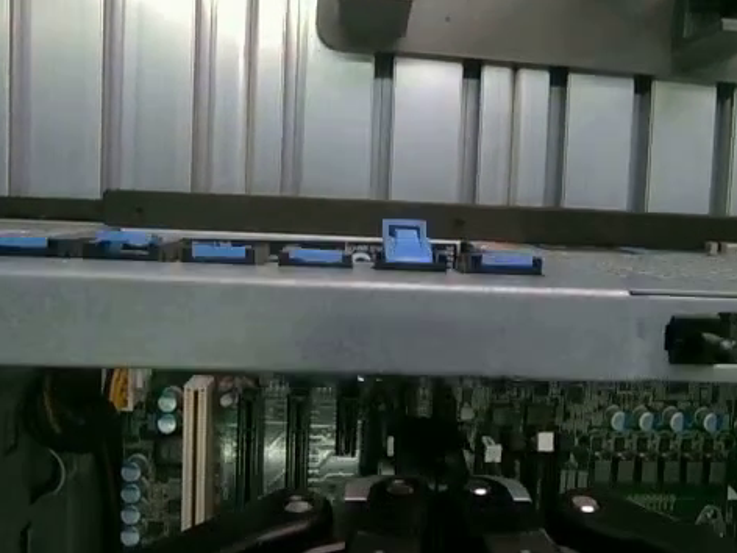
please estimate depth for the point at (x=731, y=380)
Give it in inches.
4.5
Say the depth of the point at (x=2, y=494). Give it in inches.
7.7
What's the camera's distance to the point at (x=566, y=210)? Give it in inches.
10.3
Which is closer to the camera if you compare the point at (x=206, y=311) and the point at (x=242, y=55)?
point at (x=206, y=311)
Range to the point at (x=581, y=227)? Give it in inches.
10.3
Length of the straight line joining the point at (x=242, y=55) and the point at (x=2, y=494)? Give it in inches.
7.4
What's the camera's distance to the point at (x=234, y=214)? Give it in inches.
10.3
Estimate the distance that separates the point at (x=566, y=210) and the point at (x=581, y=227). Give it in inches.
0.4
